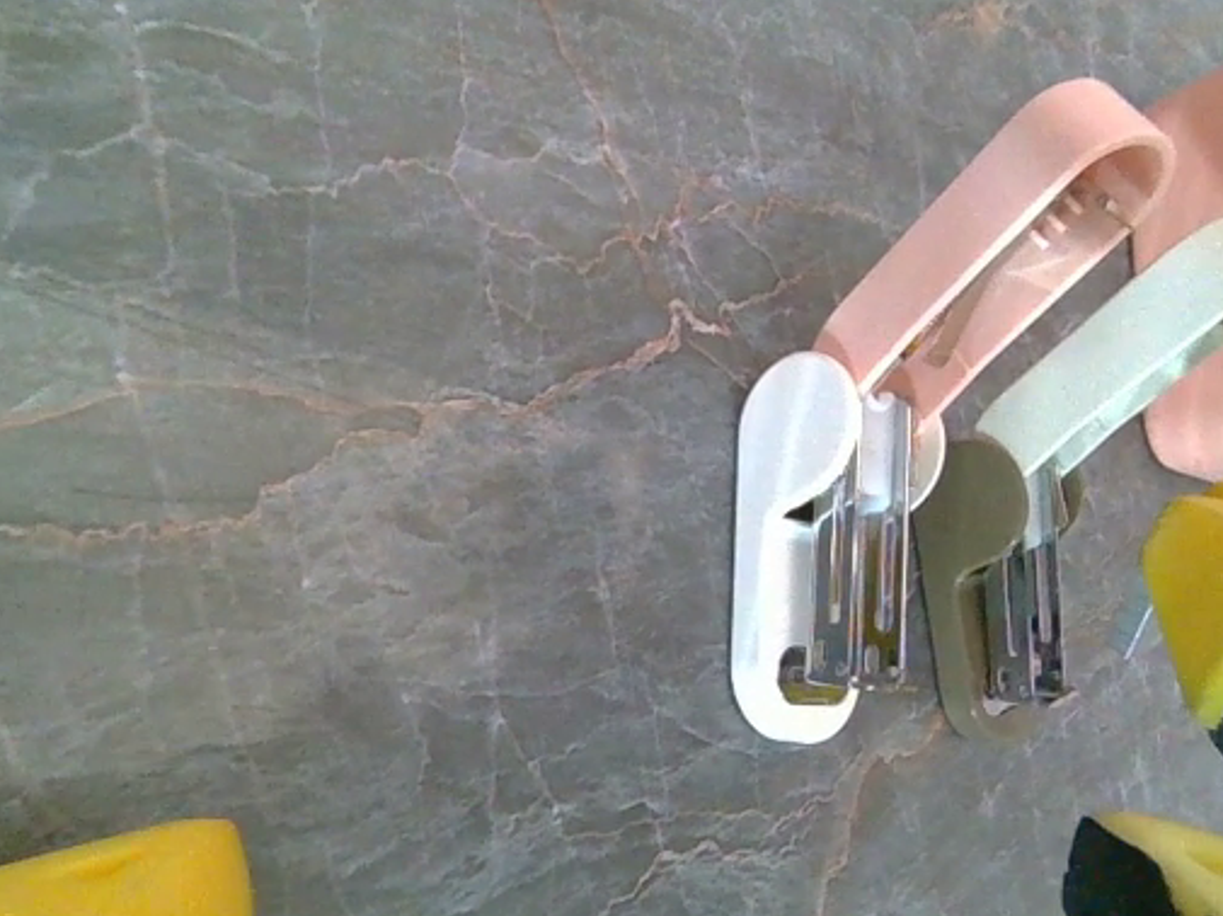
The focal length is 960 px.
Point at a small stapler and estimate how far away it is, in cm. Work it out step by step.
Position in the image: (996, 517)
Edges: (939, 692), (1196, 233)
Span in the image = sqrt((1196 - 939)^2 + (692 - 233)^2) = 526 px
Actual span: about 10.2 cm
Distance = focal length * actual span / span in the image = 960 * 10.2 / 526 = 18.6 cm
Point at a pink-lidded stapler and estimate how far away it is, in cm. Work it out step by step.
Position in the image: (839, 425)
Edges: (741, 707), (1064, 83)
Span in the image = sqrt((1064 - 741)^2 + (707 - 83)^2) = 703 px
Actual span: about 10.9 cm
Distance = focal length * actual span / span in the image = 960 * 10.9 / 703 = 14.9 cm
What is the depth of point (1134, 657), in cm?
26.8
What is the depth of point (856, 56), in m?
0.21
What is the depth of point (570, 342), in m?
0.15
